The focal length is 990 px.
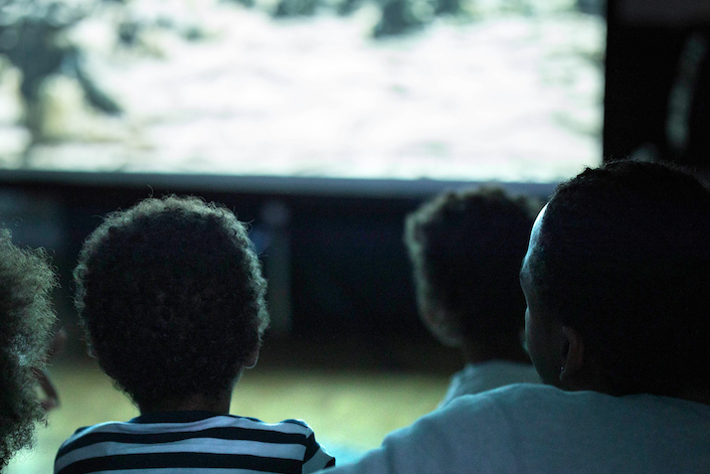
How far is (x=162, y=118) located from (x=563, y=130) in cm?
153

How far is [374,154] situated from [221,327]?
9.38ft

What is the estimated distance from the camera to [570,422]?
0.64 m

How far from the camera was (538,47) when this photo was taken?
12.2ft

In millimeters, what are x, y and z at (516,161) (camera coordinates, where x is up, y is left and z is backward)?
(277, -593, -3747)

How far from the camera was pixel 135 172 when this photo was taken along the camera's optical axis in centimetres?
392

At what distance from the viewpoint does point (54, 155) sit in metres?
4.00

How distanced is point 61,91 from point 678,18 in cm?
258

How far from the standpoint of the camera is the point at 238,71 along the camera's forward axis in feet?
12.6

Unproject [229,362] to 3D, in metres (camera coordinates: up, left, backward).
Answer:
(-0.12, 0.12, -0.96)

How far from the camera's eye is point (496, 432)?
62 cm

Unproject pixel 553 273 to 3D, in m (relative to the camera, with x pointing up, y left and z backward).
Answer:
(-0.03, -0.14, -0.73)

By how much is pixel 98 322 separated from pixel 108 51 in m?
3.16

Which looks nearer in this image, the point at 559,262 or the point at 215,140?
the point at 559,262

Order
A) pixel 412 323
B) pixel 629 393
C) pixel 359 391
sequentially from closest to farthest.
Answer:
pixel 629 393
pixel 359 391
pixel 412 323

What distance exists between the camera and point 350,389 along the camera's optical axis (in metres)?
3.04

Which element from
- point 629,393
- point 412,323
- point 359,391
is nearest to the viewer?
point 629,393

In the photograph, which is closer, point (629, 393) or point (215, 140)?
point (629, 393)

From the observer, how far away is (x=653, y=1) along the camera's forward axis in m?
4.58

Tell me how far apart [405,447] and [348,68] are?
3.27 meters

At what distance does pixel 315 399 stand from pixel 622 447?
2.33m

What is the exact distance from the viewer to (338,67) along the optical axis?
3792 millimetres
